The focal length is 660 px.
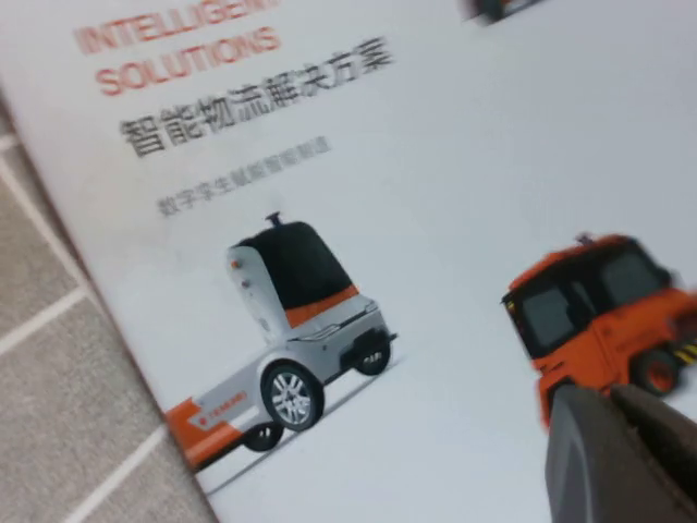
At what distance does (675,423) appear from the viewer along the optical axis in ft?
0.314

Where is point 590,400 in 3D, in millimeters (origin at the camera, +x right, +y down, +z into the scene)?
(39, 21, 104)

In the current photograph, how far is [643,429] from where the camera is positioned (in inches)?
3.77

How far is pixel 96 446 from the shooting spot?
0.175m

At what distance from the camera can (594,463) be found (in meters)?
0.085

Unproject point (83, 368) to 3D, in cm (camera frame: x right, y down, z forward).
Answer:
(-7.1, 2.7, 18.0)

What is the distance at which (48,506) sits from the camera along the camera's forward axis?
0.521ft

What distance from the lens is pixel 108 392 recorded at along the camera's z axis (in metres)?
0.182

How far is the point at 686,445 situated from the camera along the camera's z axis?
8.9 centimetres

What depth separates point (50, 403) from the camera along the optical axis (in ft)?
0.557

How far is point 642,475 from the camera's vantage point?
81mm

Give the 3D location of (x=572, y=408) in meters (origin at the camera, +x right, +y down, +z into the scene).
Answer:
(0.035, 0.021, 0.103)
